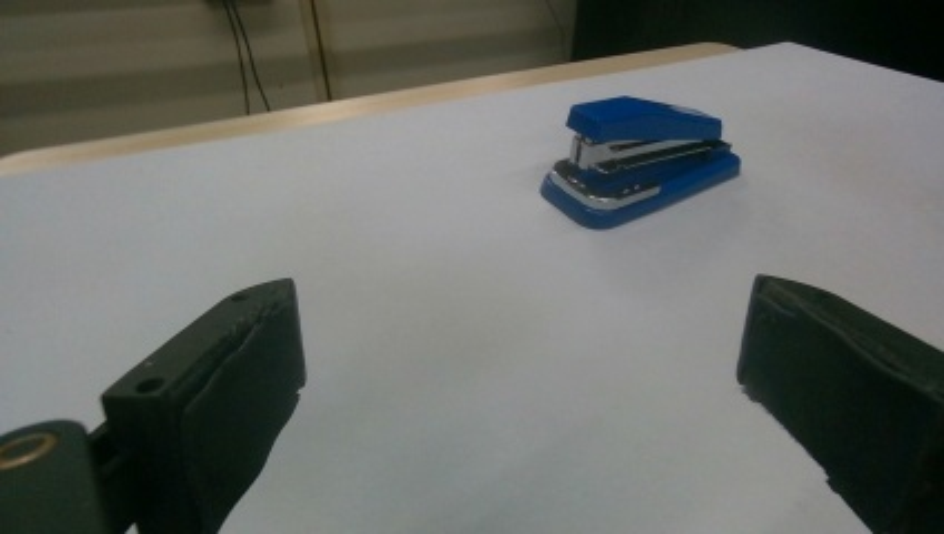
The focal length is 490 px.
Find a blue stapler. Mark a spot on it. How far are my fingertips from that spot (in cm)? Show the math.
Where the fingertips would meet: at (513, 299), depth ≈ 11.4 cm
Blue stapler: at (651, 152), depth ≈ 28.8 cm
Ahead = object depth - fingertip depth = 28.8 - 11.4 = 17.4 cm
Right of the fingertips ≈ 9.7 cm
Down from the fingertips ≈ -7.6 cm
Straight-line distance = √(ahead² + right² + down²) = √(17.4² + 9.7² + (-7.6)²) = 21.3 cm
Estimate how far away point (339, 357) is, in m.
0.200
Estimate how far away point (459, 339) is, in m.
0.208
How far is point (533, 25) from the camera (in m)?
1.616
